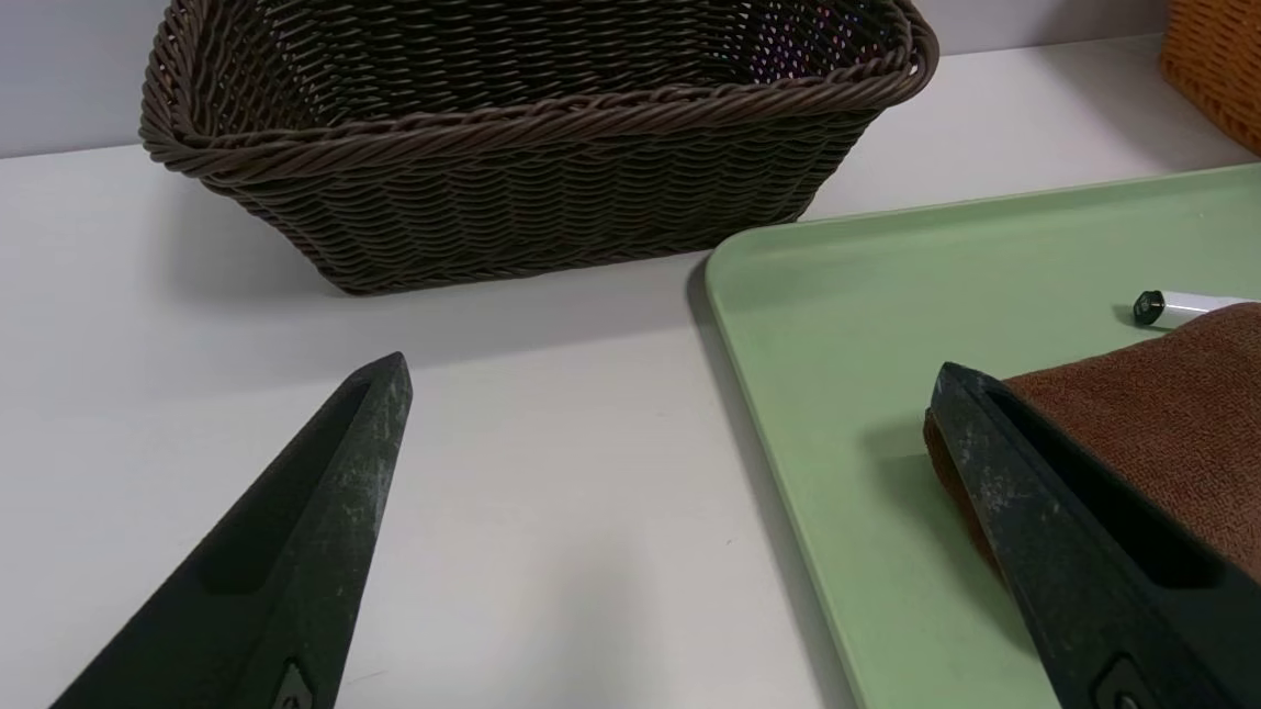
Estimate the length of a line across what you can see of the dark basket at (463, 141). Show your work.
Real size ~ 26.2 cm
Edge pixels: (146, 147), (848, 147)
Size in the image = 848 - 146 = 702 px
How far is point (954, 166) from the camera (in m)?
0.39
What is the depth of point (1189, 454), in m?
0.20
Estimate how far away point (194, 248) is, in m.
0.36
